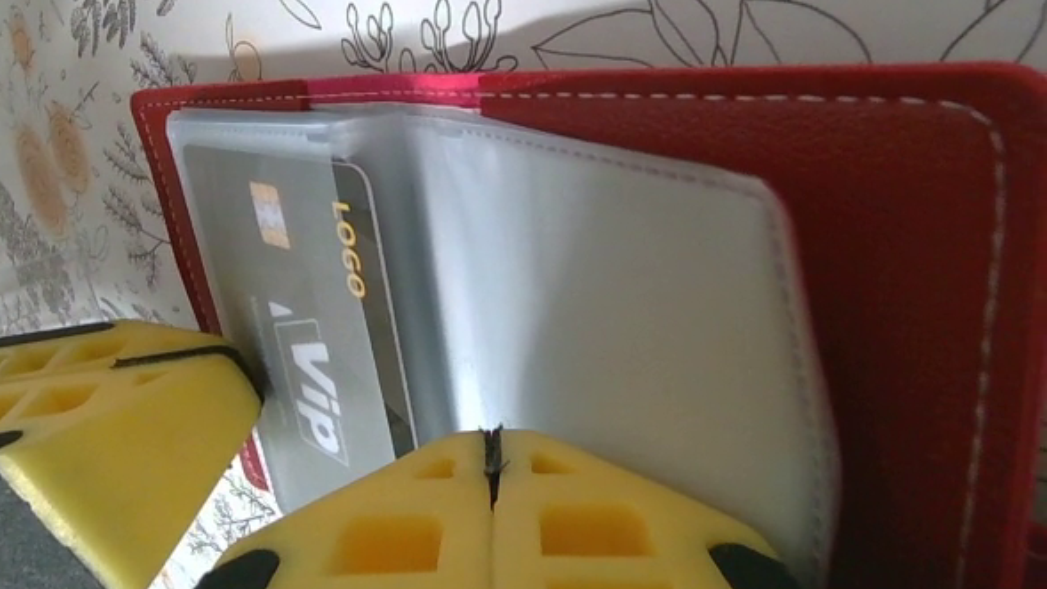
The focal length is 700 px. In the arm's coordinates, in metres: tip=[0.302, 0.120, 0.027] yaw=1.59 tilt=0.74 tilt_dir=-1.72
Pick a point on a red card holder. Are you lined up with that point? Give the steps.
Red card holder: at (907, 171)
Spot straight below the gripper: (564, 410)
Offset right in the image ≈ 0.041 m
Offset up in the image ≈ 0.047 m
Image right, in the arm's axes = (cos(yaw), sin(yaw)) = (cos(1.59), sin(1.59)) = (-0.019, 1.000)
Image up, in the arm's axes = (-sin(yaw), cos(yaw)) = (-1.000, -0.019)
Move = offset right × image right + offset up × image up = 0.041 × (-0.019, 1.000) + 0.047 × (-1.000, -0.019) = (-0.048, 0.040) m
New position = tip + move = (0.302, 0.120) + (-0.048, 0.040) = (0.254, 0.160) m
Length of the move = √((-0.048)² + 0.040²) = 0.062 m
Lined up (within 0.02 m)? 0.062 ≥ 0.02, so no
